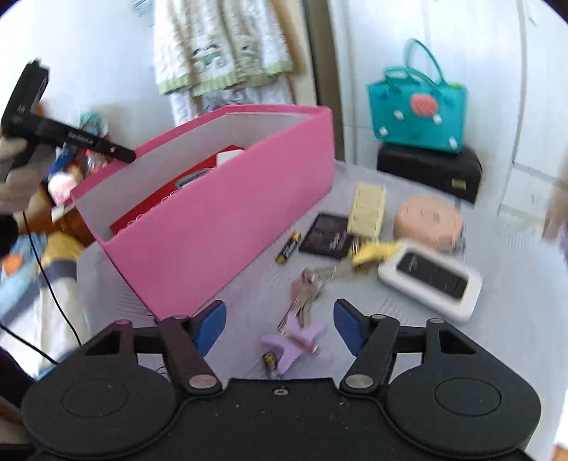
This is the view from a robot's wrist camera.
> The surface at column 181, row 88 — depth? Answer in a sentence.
The surface at column 181, row 88 appears at a camera distance of 82.7 centimeters.
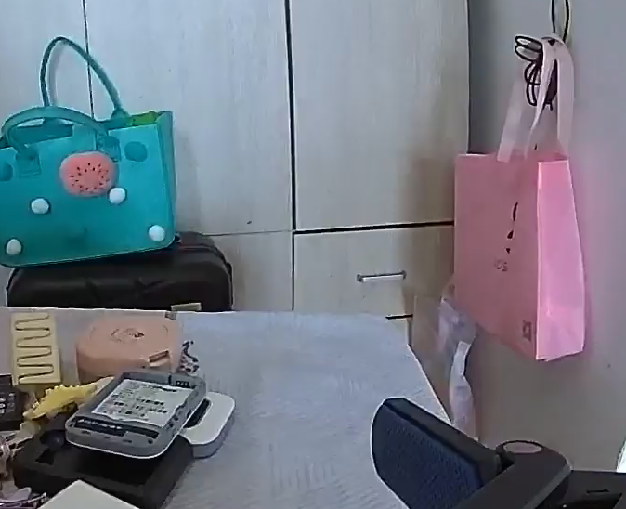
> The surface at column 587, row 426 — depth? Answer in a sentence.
The surface at column 587, row 426 appears at a camera distance of 89.5 centimeters.
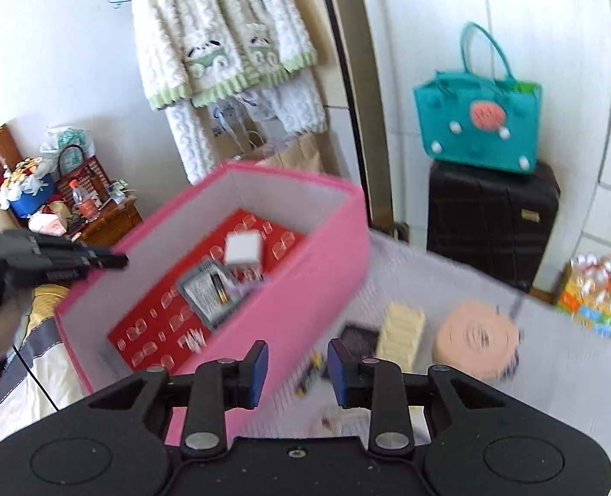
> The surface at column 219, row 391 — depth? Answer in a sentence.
The surface at column 219, row 391 appears at a camera distance of 7.3 centimeters.
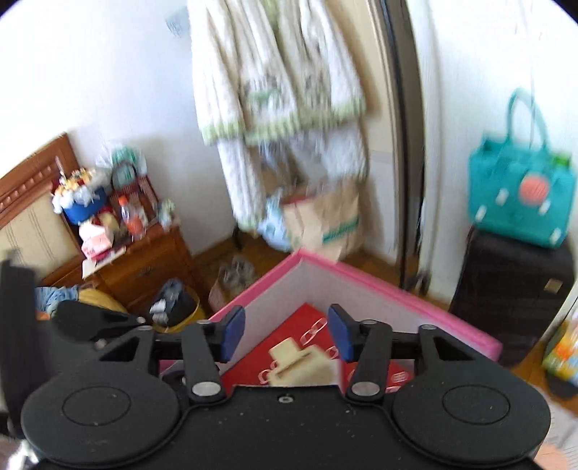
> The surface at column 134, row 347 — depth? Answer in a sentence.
The surface at column 134, row 347 appears at a camera distance of 7.7 centimeters.
